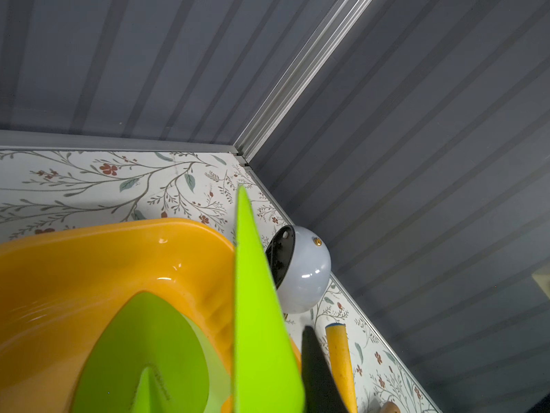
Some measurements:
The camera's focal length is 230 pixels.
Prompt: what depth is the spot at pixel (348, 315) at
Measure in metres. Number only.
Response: 0.378

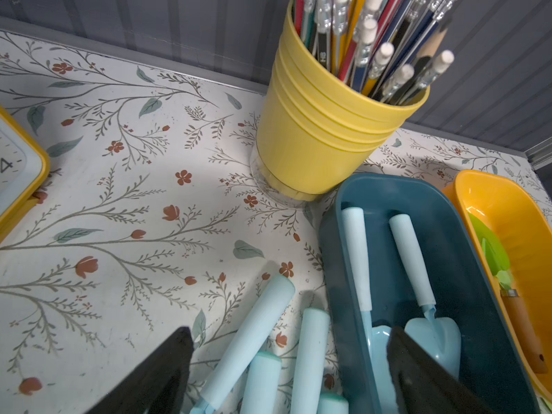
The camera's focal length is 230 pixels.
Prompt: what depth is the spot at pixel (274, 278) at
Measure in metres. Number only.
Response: 0.215

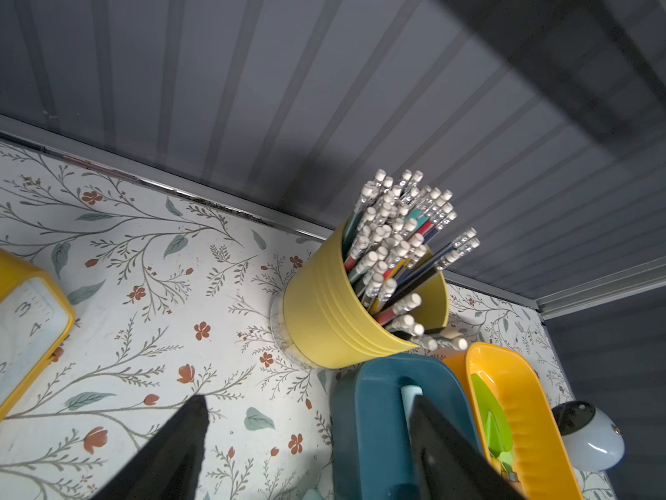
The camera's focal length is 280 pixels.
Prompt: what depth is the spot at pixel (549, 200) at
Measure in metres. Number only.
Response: 0.443

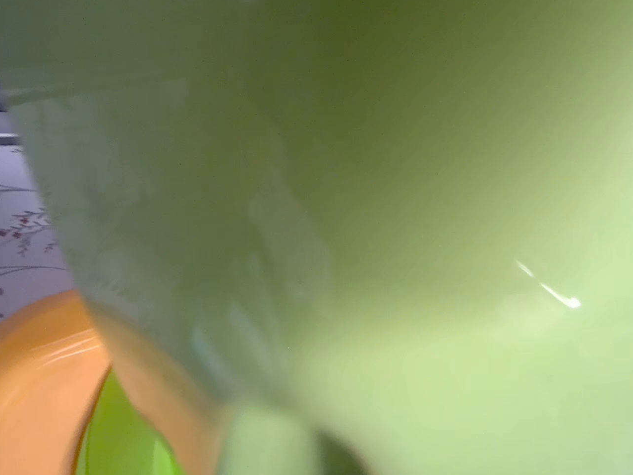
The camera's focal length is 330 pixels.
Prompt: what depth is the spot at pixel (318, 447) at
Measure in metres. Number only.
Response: 0.066

